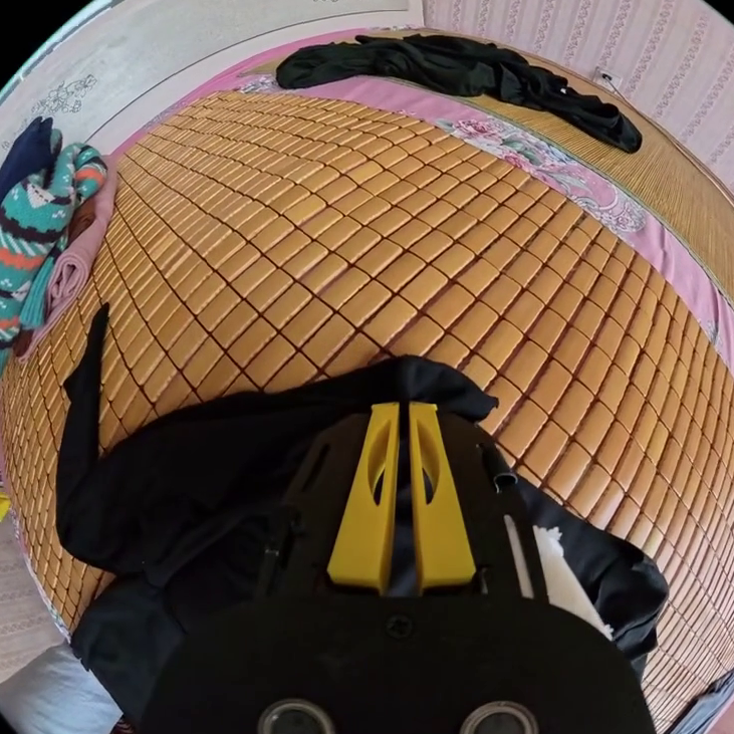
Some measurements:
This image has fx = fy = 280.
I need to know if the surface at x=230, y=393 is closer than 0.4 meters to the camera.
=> Yes.
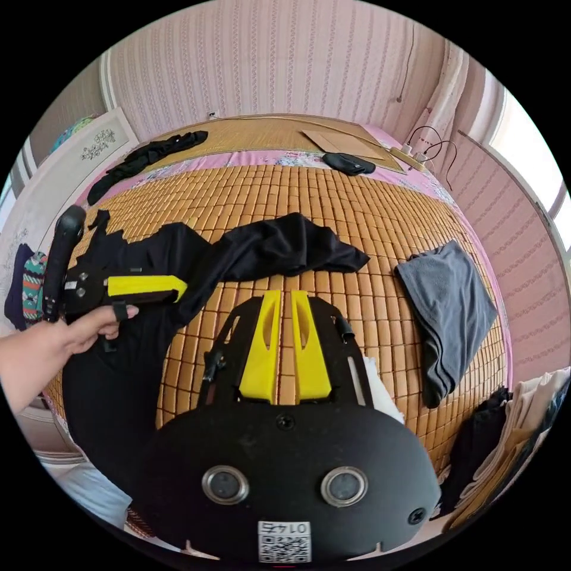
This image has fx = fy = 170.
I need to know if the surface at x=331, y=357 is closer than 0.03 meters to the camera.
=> No.
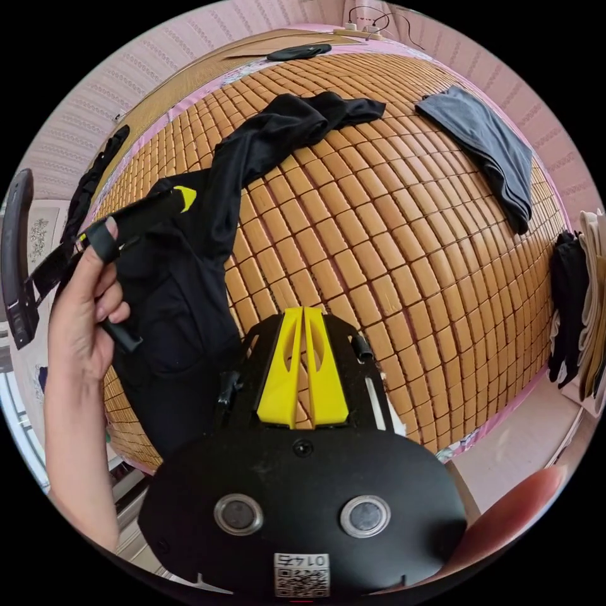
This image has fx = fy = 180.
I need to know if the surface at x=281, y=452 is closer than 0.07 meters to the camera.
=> Yes.
